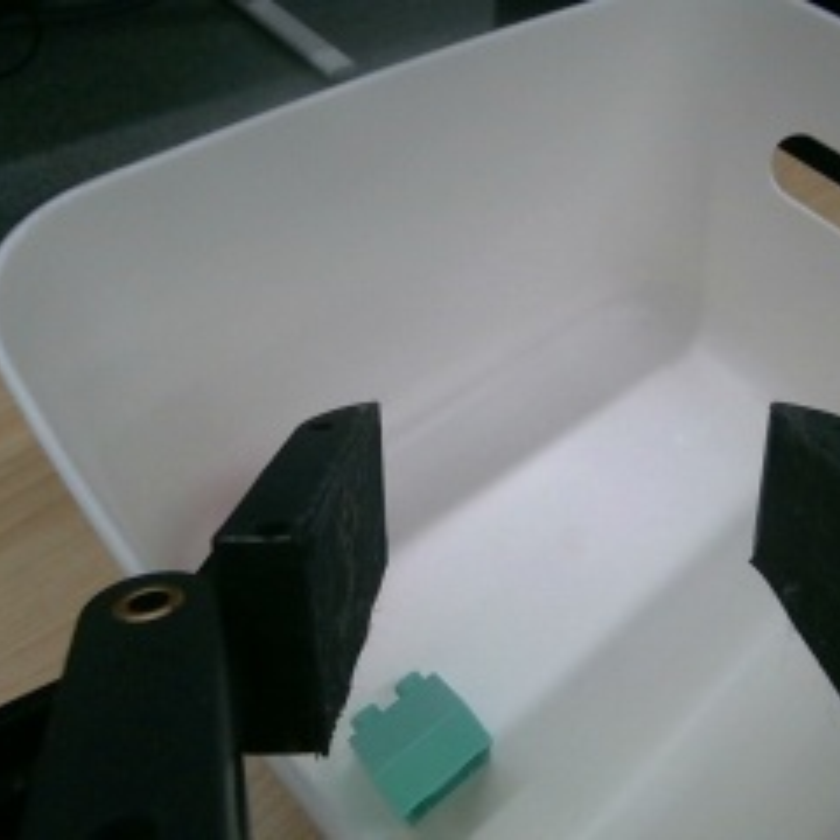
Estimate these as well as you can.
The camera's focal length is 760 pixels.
### To grasp the teal block at (421, 740), what opening width is needed?
To grasp the teal block at (421, 740), the gripper must open about 1.2 in.

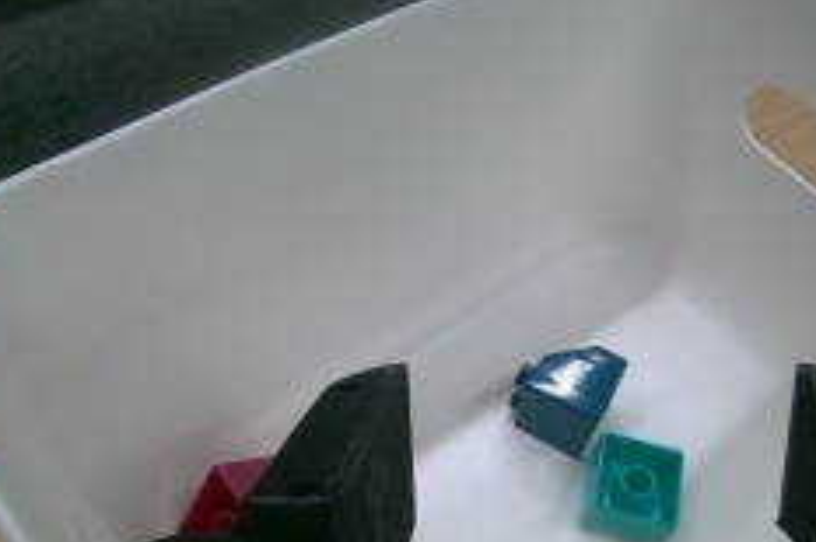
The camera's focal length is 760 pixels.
### To grasp the teal square brick at (642, 466), what opening width is needed?
To grasp the teal square brick at (642, 466), the gripper must open about 1.2 in.

